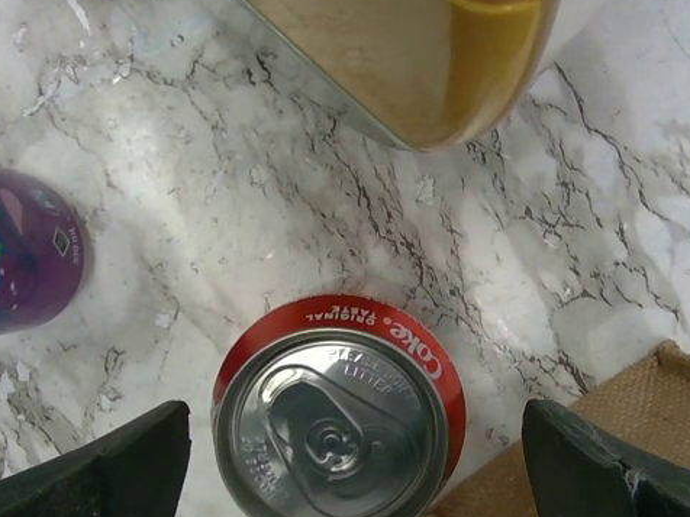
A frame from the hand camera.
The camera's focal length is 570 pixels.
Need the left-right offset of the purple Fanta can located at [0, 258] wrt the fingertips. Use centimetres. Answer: left: 11.4
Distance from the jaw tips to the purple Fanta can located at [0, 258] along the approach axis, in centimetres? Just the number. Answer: 5.5
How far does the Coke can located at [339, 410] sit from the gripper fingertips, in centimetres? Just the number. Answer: 2.0
